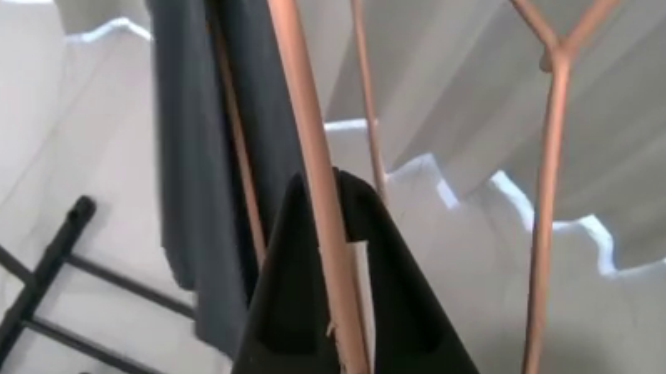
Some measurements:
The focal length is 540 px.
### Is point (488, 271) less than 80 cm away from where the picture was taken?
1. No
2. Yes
1

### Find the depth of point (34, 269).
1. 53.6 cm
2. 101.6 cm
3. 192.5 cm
2

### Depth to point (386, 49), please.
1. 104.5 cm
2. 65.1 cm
1

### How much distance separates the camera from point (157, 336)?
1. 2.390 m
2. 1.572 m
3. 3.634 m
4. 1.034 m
4

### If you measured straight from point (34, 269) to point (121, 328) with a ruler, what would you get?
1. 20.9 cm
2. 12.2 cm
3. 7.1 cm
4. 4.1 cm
1

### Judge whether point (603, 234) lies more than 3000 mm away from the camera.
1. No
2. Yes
1

